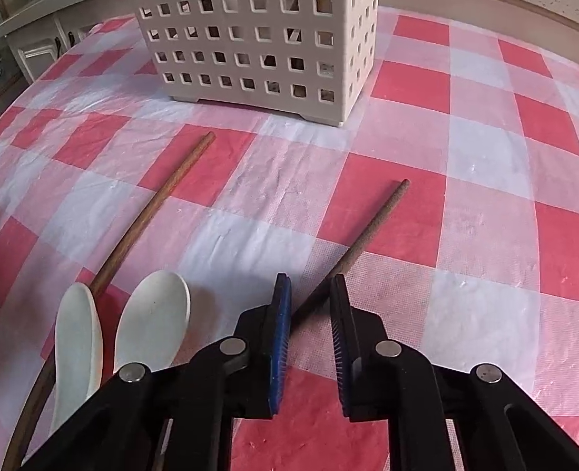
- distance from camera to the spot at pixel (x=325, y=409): 111 millimetres.
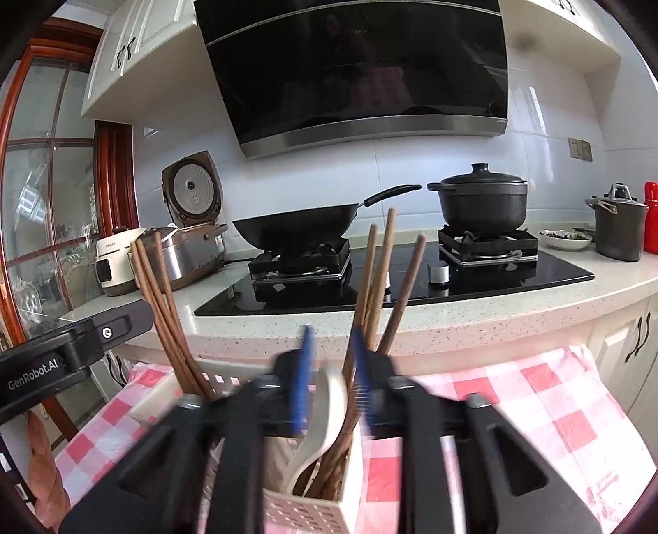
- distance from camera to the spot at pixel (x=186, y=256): 659 millimetres.
